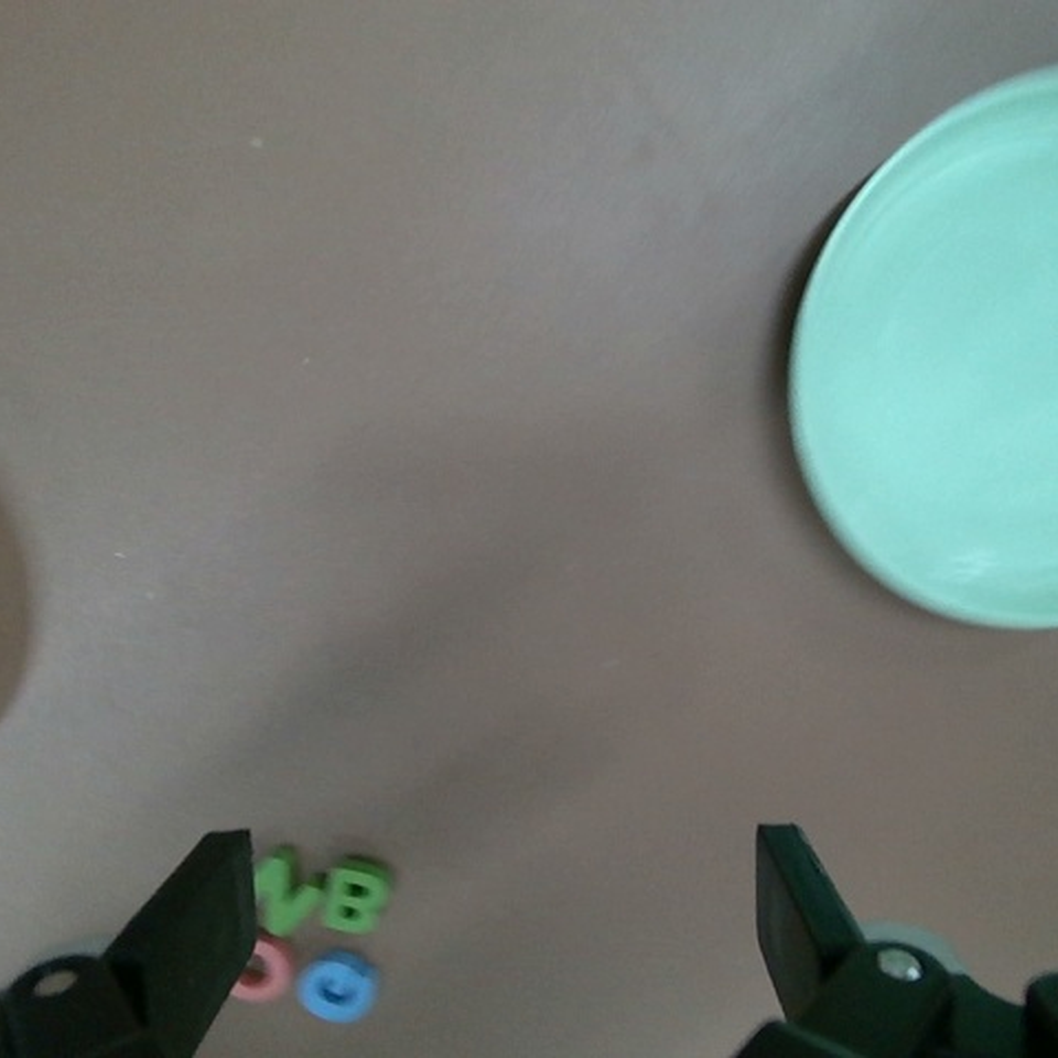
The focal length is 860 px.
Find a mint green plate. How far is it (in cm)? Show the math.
Location: (1028, 351)
Opposite edges: (1024, 78), (1024, 627)
Size in pixels = 627 - 78 = 549 px
Real size: about 19.9 cm
Depth = focal length * real size / size in pixels = 860 * 19.9 / 549 = 31.2 cm
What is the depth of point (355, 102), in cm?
31.1
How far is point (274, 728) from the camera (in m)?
0.363
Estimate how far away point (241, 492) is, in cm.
34.2
